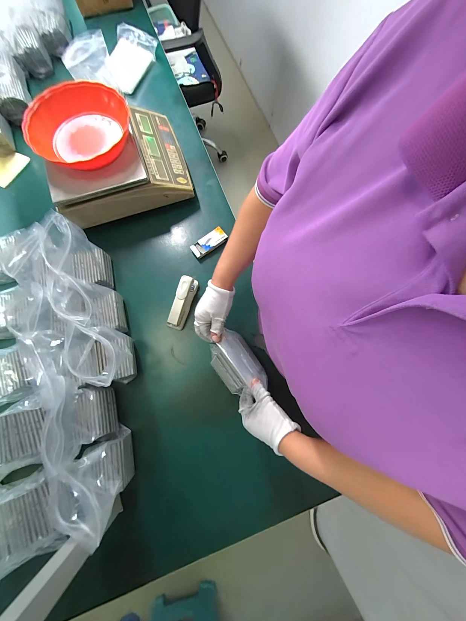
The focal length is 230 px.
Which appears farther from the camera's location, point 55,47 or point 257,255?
point 55,47

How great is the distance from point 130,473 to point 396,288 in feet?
1.723

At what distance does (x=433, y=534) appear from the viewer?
0.796ft

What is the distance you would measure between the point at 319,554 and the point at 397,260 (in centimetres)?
152.5

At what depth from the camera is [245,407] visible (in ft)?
1.266

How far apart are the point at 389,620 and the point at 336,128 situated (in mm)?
1616

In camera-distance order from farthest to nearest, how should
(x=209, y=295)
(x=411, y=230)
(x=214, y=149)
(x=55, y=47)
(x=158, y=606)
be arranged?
(x=214, y=149), (x=158, y=606), (x=55, y=47), (x=209, y=295), (x=411, y=230)

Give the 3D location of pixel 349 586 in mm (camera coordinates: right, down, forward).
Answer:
(497, 1178, 966)

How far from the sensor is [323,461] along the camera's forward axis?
304mm

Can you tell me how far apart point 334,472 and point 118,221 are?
2.190ft

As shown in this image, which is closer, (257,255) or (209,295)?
(257,255)

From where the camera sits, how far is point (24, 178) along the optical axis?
64.4 centimetres

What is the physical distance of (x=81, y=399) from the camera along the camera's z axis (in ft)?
1.315

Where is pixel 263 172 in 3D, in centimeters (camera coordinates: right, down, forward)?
(4.5, -20.0, 32.9)

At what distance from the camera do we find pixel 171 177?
55.2 centimetres

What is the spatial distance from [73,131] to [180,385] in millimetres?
623

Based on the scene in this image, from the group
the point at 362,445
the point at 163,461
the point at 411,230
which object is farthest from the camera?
the point at 163,461

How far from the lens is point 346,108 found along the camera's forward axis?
0.188m

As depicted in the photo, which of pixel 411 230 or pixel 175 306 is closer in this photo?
pixel 411 230

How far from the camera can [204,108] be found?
1371 millimetres

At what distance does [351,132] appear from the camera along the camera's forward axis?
18.3cm

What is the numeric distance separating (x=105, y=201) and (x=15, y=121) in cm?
48.0

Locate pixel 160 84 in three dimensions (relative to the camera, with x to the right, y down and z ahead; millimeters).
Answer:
(-224, -700, 701)
